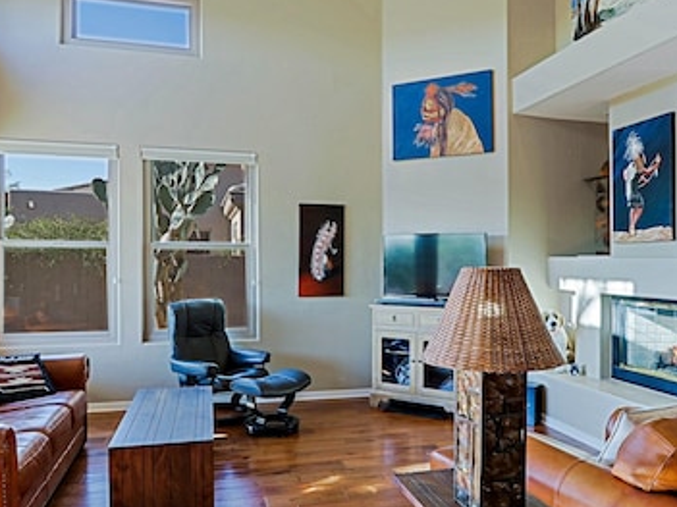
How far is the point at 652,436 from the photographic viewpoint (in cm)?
179

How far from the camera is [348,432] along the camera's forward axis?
487 centimetres

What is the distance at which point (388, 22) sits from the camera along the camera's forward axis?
20.4 ft

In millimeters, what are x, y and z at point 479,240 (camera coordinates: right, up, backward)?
(1291, 124, -5429)

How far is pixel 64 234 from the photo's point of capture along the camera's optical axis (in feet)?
18.8

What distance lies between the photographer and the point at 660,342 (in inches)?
173

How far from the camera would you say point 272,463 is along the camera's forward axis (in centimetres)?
416

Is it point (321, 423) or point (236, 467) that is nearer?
point (236, 467)

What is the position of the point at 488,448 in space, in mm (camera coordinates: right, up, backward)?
(428, -550, -1690)

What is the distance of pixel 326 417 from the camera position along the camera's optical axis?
5373 mm

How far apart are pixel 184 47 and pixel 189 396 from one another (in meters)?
3.45

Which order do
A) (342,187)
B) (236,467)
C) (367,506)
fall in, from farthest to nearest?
(342,187)
(236,467)
(367,506)

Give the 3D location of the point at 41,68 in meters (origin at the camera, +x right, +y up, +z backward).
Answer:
(-2.63, 1.65, -5.58)

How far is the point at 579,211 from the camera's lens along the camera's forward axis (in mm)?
5685

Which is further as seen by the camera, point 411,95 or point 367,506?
point 411,95

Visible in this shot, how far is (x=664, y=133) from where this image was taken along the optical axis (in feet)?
13.8

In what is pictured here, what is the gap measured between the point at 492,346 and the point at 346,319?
451 cm

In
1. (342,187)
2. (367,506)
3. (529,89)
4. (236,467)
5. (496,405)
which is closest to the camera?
(496,405)

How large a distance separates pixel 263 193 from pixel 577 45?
3134mm

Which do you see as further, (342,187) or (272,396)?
(342,187)

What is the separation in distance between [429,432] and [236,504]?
1.89m

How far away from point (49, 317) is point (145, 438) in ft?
9.68

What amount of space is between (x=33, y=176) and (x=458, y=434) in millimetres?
5102
